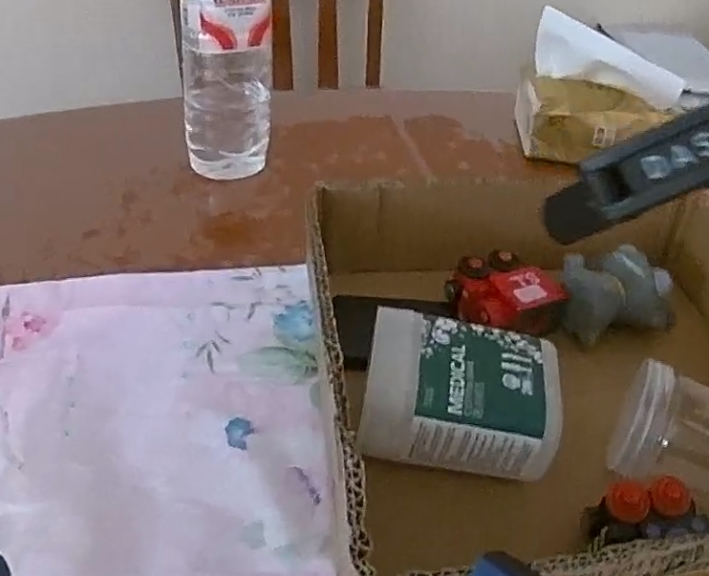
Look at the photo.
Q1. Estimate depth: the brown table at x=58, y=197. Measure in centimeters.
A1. 50.4 centimeters

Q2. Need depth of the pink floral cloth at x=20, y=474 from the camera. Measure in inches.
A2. 11.6 inches

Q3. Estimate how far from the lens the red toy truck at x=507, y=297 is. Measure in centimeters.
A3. 36.5 centimeters

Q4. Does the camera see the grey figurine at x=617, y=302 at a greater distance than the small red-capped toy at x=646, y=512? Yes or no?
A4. yes

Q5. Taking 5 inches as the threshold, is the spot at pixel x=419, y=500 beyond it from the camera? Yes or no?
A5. yes

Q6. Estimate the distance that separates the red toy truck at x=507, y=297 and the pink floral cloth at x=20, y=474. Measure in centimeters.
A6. 25.7 centimeters

